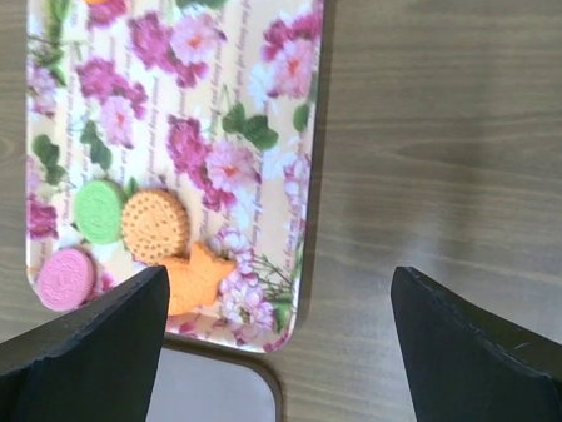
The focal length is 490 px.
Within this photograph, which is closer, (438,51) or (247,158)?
(438,51)

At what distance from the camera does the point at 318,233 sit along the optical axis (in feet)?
0.920

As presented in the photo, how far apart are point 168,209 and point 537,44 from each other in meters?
0.217

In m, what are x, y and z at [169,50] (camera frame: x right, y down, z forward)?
(-0.069, -0.099, 0.309)

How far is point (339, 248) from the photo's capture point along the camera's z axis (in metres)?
0.276

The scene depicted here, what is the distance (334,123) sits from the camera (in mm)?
274

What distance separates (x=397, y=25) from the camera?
258 mm

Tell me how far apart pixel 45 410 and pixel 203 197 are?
0.766 feet

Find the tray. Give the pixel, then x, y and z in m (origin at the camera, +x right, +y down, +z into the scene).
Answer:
(249, 56), at (-0.018, -0.089, 0.288)

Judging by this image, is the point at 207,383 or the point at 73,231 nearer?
the point at 207,383

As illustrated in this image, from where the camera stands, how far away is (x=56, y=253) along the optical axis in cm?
34.8

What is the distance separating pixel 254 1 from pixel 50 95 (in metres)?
0.168

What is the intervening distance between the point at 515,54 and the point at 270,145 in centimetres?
13.3

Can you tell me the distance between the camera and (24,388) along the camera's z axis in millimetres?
70

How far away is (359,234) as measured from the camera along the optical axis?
271 millimetres

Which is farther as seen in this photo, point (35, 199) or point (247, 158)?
point (35, 199)

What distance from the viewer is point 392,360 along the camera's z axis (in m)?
0.267

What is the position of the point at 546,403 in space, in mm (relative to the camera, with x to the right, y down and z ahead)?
(36, 26, 65)
